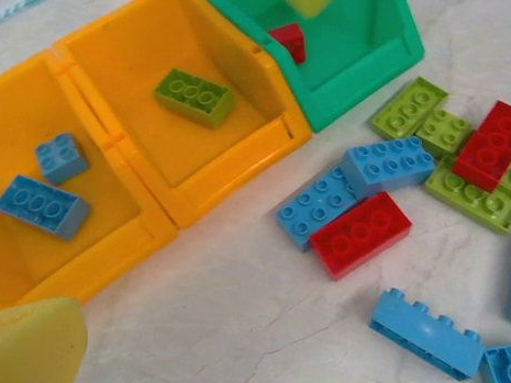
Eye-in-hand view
**Does moving the lime green brick at pixel [190, 96] rightward, as the camera sees it, eat into the gap between it and the small blue lego at pixel [386, 166]?**
yes

**If the image were flipped left-to-right, on which side of the small blue lego at pixel [386, 166] would the lime green brick at pixel [190, 96] be, left or right?**
right

